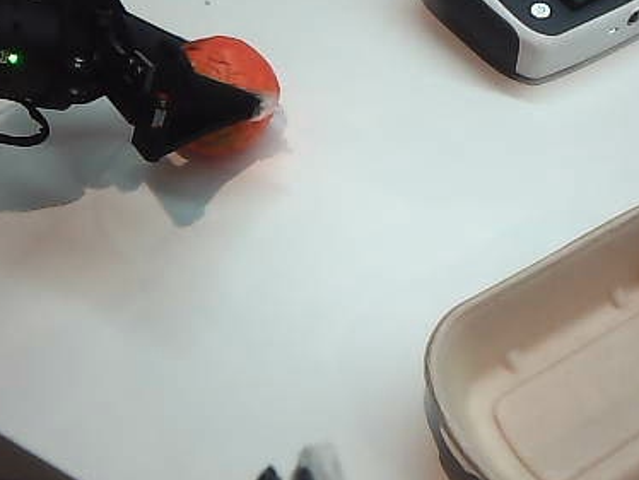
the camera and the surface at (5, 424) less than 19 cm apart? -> No.
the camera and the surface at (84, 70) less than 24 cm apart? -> No.
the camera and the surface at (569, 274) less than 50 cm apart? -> Yes.
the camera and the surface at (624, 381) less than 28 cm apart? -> No.
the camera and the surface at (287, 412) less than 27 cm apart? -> No.
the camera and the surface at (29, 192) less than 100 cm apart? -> Yes.
